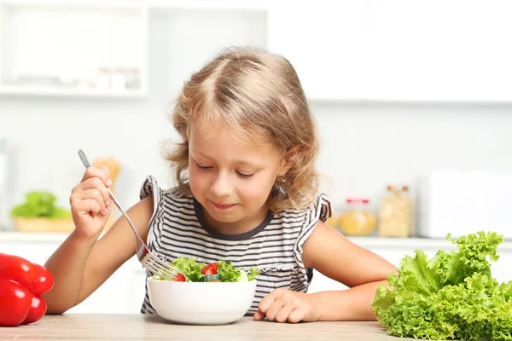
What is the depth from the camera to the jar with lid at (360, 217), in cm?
343.2
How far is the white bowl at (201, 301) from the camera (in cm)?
108.7
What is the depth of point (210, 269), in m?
1.135
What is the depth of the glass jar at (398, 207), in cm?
346.5
